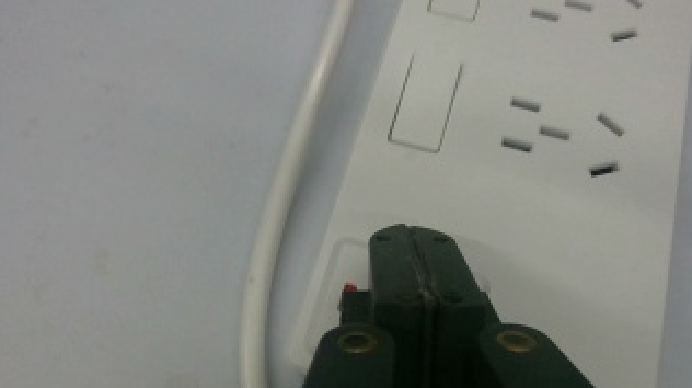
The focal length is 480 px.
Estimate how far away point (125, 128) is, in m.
0.156
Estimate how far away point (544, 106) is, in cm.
12.9
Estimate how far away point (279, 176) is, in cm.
14.0
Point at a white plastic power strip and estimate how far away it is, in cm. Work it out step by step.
Pixel: (517, 147)
Edges: (349, 164), (675, 199)
Size in the image = √((675 − 349)² + (199 − 164)²) = 328 px
Actual size ≈ 8.5 cm
Distance = focal length × actual size / size in the image = 480 × 8.5 / 328 = 12.4 cm
